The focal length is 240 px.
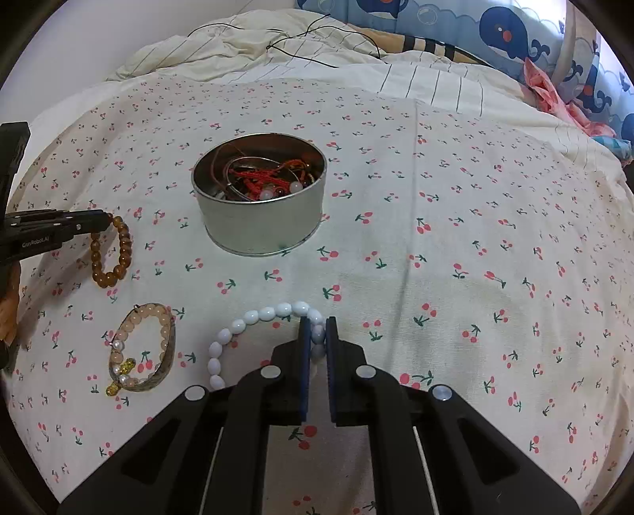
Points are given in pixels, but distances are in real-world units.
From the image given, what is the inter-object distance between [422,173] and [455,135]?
0.13m

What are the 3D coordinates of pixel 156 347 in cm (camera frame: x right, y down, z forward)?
(-10.5, 5.3, 12.7)

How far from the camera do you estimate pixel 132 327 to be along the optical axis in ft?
0.43

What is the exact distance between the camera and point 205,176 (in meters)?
0.16

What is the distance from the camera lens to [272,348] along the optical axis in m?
0.13

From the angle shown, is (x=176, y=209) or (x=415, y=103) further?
(x=415, y=103)

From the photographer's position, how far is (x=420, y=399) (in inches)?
2.57

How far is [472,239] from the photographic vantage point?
161mm

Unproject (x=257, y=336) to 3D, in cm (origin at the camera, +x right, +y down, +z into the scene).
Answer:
(-3.5, 4.1, 13.5)

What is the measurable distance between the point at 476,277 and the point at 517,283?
0.04 meters

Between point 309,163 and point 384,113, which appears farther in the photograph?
point 384,113

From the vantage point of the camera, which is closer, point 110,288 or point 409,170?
point 110,288

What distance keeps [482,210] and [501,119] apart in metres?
0.39

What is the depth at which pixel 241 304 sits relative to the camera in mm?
145

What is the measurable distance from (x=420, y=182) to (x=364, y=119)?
0.487ft

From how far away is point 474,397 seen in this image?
0.332ft

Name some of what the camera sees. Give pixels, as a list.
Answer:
- round tin [260,194]
- white bead bracelet [254,321]
- peach bead bracelet [141,349]

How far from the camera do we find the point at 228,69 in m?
0.49
